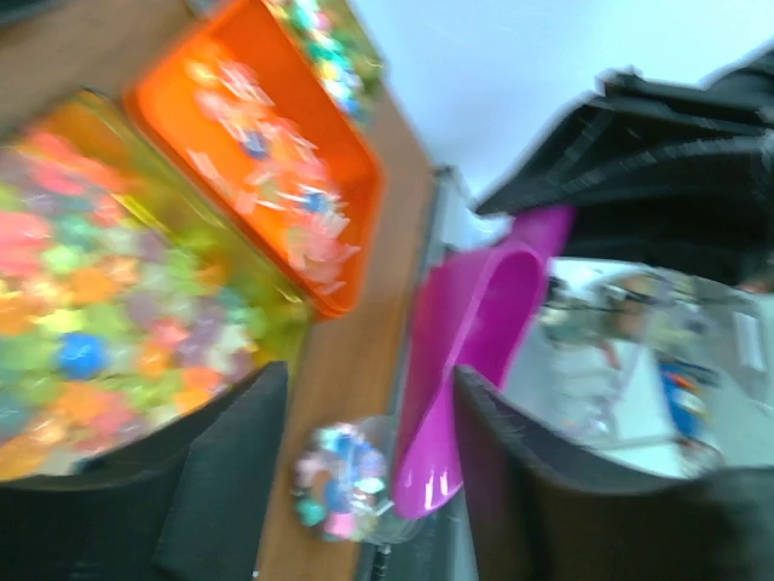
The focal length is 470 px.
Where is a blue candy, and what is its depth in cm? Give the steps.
Location: (81, 354)
Edge pixels: (82, 333), (82, 379)
Size in pixels = 379 - 333 = 46 px
Actual size ≈ 2.1 cm
Depth = focal length * actual size / size in pixels = 470 * 2.1 / 46 = 21.5 cm
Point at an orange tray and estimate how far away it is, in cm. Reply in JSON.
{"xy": [243, 33], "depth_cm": 35.6}
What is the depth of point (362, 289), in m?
0.464
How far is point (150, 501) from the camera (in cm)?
6.1
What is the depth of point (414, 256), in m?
0.590
